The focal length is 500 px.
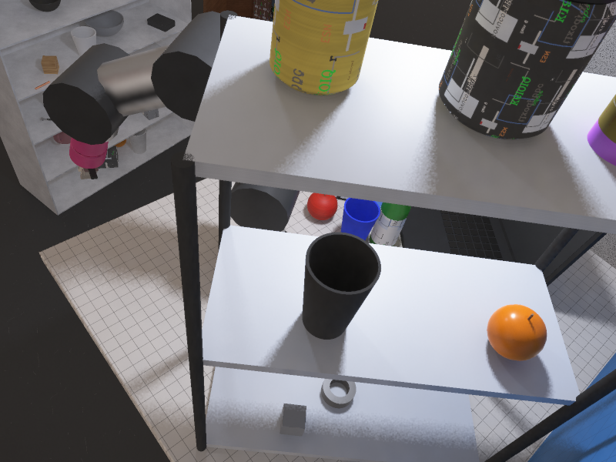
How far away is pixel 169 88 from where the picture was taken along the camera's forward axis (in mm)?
659

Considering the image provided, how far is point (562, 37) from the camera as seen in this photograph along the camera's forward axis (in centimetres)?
30.4

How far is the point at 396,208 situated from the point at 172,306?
0.446 metres

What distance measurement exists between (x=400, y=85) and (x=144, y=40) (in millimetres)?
1698

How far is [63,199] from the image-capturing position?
1986mm

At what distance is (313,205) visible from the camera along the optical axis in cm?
102.7

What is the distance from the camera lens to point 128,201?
2.032 m

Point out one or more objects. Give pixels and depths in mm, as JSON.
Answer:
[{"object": "bottle", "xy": [389, 224], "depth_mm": 972}, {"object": "cup", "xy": [359, 213], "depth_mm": 1020}]

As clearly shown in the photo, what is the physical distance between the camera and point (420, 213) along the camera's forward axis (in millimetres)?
1103

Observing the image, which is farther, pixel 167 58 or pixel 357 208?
pixel 357 208

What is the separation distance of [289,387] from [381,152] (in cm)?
56.2

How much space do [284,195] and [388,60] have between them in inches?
15.10

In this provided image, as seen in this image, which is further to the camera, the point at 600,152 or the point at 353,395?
the point at 353,395

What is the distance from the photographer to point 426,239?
105.7 cm

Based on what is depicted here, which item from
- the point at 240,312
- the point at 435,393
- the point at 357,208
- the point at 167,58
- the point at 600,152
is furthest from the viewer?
the point at 357,208

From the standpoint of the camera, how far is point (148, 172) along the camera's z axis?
7.061 feet

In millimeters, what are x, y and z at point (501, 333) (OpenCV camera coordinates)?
(211, 111, 546)

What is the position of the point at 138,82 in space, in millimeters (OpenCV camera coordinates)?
(-230, -202, 682)
